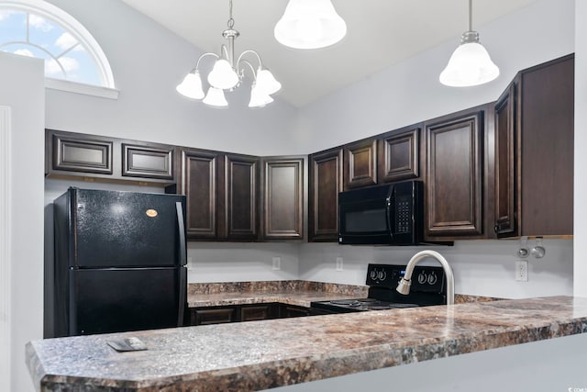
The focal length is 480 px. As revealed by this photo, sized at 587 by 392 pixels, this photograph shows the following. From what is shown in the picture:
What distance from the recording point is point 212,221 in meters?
3.71

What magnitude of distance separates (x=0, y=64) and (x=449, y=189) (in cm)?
265

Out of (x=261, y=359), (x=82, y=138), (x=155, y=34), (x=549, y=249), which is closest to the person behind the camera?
(x=261, y=359)

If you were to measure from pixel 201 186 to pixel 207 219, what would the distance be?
26cm

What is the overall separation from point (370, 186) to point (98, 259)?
5.93ft

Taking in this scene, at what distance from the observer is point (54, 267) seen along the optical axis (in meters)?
3.26

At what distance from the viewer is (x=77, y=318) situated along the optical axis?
2832 mm

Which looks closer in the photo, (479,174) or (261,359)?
(261,359)

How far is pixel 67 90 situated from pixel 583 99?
3191mm

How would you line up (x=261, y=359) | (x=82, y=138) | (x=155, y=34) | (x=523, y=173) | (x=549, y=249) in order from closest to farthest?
(x=261, y=359) → (x=523, y=173) → (x=549, y=249) → (x=82, y=138) → (x=155, y=34)

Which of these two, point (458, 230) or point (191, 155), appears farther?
point (191, 155)

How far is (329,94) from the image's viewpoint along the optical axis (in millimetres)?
4203

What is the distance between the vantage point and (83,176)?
3311 mm

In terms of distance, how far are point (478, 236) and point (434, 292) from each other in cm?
67

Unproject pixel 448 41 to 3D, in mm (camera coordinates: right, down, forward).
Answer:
(1008, -999, 3145)

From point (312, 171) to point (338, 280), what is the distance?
0.94m

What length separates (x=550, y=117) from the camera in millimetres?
1963

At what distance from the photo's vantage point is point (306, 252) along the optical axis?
442cm

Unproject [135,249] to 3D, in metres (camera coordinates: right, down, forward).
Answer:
(-1.00, 0.34, 3.06)

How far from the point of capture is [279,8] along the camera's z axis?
3.32 m

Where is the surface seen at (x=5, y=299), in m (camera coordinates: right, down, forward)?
(-1.59, 0.57, 2.68)

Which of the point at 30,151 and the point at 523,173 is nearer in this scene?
the point at 523,173

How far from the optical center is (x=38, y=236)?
284 centimetres
